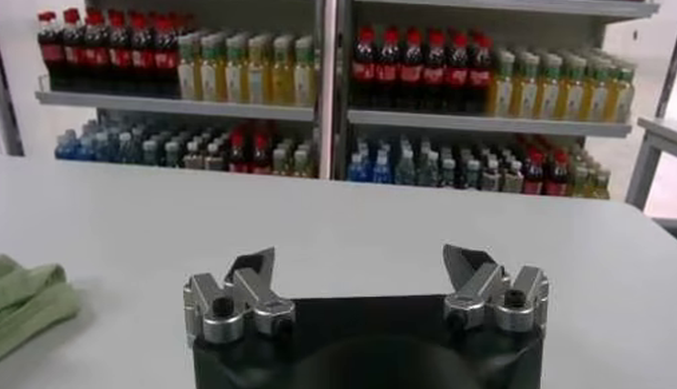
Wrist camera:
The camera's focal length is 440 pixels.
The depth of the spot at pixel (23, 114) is 226.6 centimetres.
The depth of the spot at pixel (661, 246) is 46.5 centimetres.
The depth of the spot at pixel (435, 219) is 51.9 centimetres.
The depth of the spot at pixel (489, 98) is 135.3 centimetres.
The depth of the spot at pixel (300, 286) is 39.2 centimetres.
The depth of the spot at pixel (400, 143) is 152.1 centimetres.
